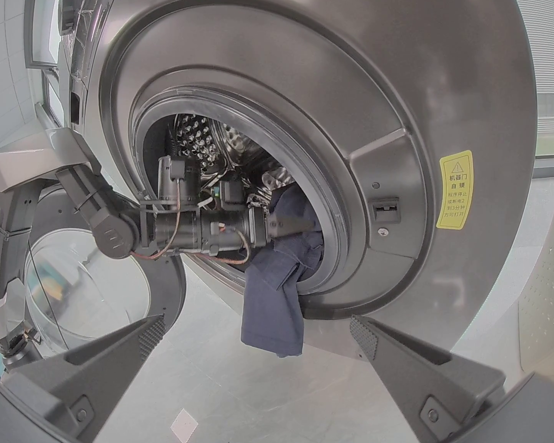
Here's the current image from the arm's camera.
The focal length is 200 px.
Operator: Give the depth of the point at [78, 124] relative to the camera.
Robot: About 24.8 cm.
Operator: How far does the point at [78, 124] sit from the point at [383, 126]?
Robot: About 48.6 cm.
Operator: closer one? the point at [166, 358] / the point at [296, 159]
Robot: The point at [296, 159].
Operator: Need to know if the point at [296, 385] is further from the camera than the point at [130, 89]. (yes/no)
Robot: Yes.
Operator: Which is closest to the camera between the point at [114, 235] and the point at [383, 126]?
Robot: The point at [383, 126].
